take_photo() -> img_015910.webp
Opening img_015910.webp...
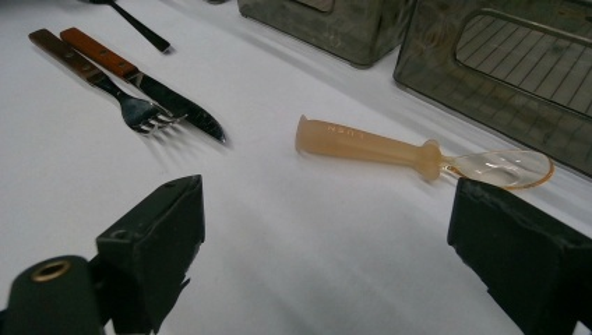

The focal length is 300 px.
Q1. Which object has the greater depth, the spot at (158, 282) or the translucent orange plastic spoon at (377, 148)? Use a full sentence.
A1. The translucent orange plastic spoon at (377, 148) is the farther one.

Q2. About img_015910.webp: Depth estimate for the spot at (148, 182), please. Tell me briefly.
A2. The spot at (148, 182) sits about 16.5 cm away.

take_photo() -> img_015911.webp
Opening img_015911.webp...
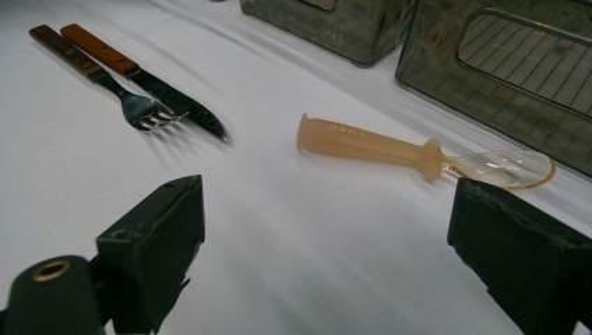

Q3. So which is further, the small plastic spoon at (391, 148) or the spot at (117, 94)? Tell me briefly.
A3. The spot at (117, 94) lies farther out.

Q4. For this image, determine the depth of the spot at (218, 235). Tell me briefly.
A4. Roughly 14.4 cm from the viewpoint.

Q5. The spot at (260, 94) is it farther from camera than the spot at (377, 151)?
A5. Yep.

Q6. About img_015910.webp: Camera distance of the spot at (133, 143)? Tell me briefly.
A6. Depth: 18.4 cm.

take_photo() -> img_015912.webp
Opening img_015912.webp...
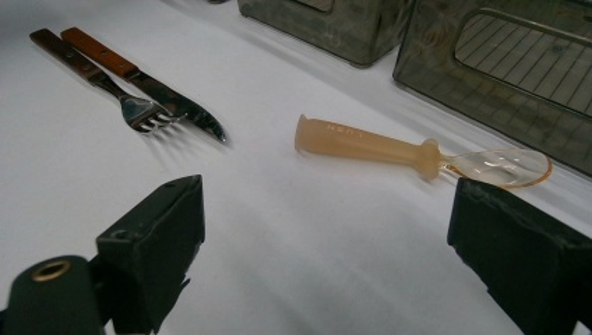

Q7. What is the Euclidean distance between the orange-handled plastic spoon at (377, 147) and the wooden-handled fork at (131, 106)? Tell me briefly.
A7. About 16.1 cm apart.

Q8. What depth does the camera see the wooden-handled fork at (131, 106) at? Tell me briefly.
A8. It's roughly 20.2 cm from the lens.

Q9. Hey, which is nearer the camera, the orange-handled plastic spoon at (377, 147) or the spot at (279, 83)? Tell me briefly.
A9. Looks like the orange-handled plastic spoon at (377, 147).

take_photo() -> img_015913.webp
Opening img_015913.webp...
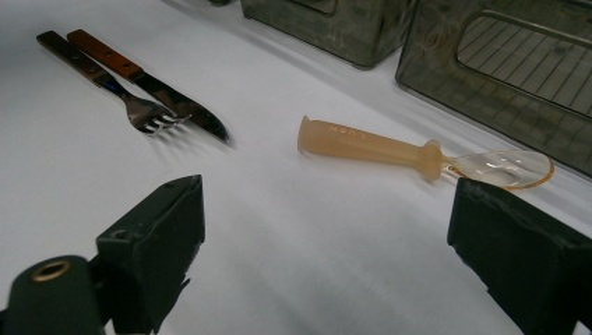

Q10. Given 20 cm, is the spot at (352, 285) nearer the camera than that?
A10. Yep.

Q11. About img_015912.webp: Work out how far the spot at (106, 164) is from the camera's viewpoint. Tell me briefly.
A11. The spot at (106, 164) sits about 17.5 cm away.

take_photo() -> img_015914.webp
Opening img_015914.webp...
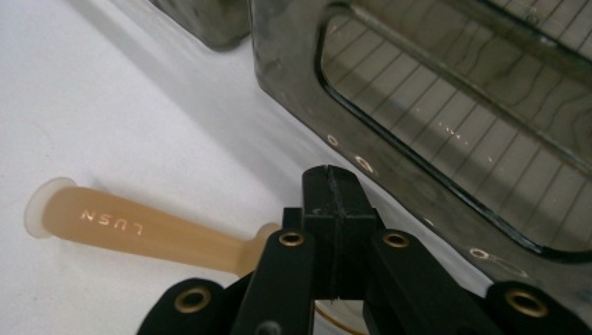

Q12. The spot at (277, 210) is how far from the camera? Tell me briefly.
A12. Estimated at 11.4 cm.

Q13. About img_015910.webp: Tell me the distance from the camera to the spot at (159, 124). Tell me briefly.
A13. Looks like 19.1 cm.

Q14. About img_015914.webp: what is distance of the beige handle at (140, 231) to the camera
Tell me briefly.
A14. Approximately 9.9 cm.

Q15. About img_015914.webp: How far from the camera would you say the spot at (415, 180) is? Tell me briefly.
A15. Close to 9.9 cm.

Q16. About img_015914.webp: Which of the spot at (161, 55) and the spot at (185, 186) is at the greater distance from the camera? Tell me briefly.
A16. Looks like the spot at (161, 55).

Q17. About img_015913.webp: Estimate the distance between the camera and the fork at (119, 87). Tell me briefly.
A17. Estimated at 21.7 cm.

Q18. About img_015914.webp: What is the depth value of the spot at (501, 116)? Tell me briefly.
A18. The camera is 6.1 cm from the spot at (501, 116).

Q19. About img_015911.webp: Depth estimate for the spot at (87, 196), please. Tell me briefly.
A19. Depth: 15.8 cm.

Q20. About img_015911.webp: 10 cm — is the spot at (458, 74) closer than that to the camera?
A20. Nope.

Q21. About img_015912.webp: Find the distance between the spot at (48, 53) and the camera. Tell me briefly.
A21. Approximately 25.2 cm.

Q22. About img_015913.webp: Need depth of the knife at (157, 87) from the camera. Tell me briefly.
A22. Around 21.4 cm.

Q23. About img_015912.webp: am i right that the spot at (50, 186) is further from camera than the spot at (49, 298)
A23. Yep.

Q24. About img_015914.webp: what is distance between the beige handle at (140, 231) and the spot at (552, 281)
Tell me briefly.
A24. Straight line: 12.3 cm.

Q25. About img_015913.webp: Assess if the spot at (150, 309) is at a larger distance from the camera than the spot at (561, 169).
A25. Nope.

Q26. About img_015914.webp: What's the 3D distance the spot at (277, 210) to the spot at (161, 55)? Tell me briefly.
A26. Around 9.2 cm, point to point.

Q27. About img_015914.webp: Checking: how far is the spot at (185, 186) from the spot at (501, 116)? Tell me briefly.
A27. ~10.2 cm

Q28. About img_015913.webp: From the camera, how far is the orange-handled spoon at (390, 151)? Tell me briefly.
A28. I'd say 16.8 cm.

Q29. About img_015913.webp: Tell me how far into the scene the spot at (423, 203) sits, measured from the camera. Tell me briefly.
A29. That's 15.5 cm.

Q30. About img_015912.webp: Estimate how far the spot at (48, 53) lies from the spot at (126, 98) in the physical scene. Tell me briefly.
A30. approx 11.2 cm

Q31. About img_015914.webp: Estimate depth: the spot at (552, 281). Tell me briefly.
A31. The depth is 8.3 cm.

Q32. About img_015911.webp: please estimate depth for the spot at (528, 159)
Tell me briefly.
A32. Roughly 17.0 cm.

